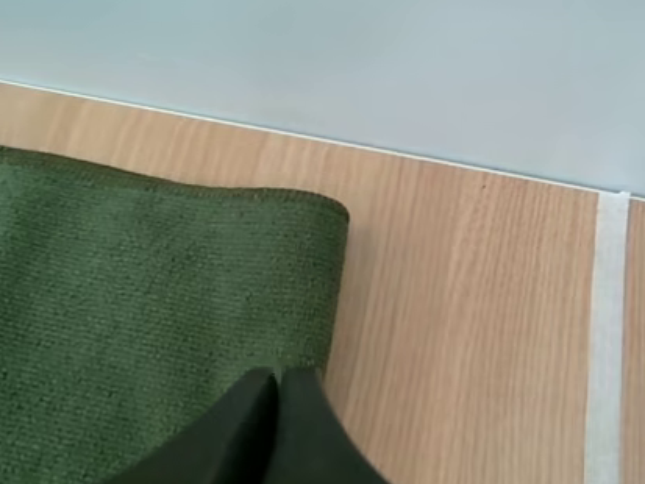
Q1. Check: point <188, 30> nearer than 0.4 m to camera?
A) Yes
B) No
A1. A

Q2. How far away from the viewer does point <363, 25> sit?
A) 0.278 m
B) 0.181 m
A2. B

Q3. At what distance from the camera does point <575, 21> appear?
A) 0.016 m
B) 0.073 m
C) 0.158 m
D) 0.034 m
A3. C

Q4. Camera-to-point <294, 91> range?
A) 0.224 m
B) 0.060 m
C) 0.144 m
D) 0.093 m
A4. A

Q5. Estimate the distance between the camera and point <138, 139>.
A) 0.142 m
B) 0.254 m
A5. B

Q6. how far between point <138, 139> and point <363, 25>
A) 1.063 m
B) 0.509 m
C) 0.244 m
D) 0.117 m
A6. D

